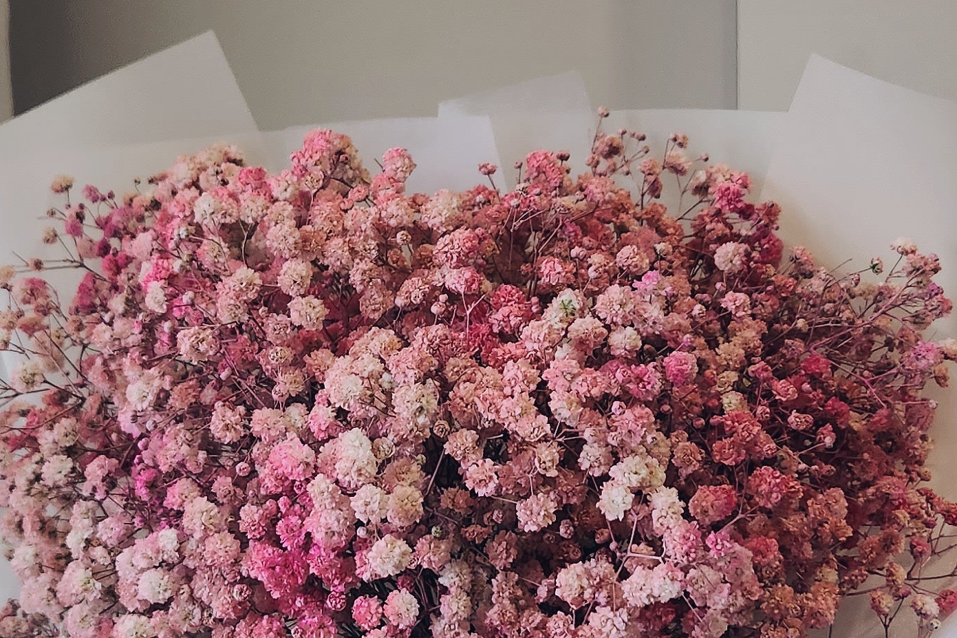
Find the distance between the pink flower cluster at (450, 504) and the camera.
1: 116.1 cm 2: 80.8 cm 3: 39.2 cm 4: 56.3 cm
4
